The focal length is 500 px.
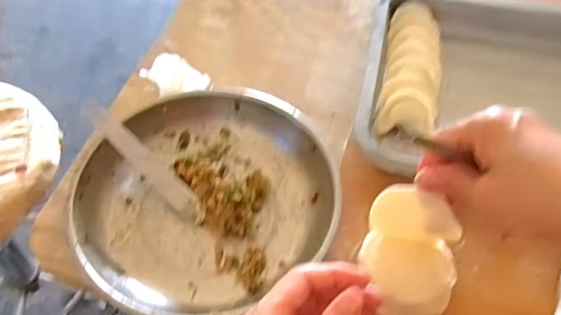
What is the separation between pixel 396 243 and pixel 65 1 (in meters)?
1.629

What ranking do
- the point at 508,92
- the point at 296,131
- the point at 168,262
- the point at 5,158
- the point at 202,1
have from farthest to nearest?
1. the point at 5,158
2. the point at 202,1
3. the point at 508,92
4. the point at 296,131
5. the point at 168,262

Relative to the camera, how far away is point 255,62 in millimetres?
577

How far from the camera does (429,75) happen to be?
507mm

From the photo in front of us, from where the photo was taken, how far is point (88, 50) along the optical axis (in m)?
1.519

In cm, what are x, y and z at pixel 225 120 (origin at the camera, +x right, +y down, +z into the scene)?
(-5.5, -3.8, 49.9)

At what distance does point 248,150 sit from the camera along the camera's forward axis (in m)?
0.494

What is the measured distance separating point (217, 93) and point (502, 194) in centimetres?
28.6

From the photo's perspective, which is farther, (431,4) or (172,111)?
(431,4)

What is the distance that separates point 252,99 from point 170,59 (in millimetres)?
94

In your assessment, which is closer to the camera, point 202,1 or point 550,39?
point 550,39

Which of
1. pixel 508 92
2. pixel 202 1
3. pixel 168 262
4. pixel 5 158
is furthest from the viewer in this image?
pixel 5 158

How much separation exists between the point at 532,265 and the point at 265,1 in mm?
428

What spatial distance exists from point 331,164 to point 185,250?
0.479 feet

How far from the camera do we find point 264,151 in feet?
1.608

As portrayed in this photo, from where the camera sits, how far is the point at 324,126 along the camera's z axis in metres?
0.513

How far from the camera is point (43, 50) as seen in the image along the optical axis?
151.4 centimetres

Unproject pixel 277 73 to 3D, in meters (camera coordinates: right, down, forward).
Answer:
(-0.004, -0.095, 0.567)

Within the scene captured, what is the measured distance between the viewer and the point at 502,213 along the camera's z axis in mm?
290

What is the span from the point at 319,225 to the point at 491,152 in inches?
6.63

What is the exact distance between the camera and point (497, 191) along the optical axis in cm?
29.1

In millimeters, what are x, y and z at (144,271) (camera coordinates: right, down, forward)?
(-114, 95, 414)

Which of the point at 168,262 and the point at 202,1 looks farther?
the point at 202,1
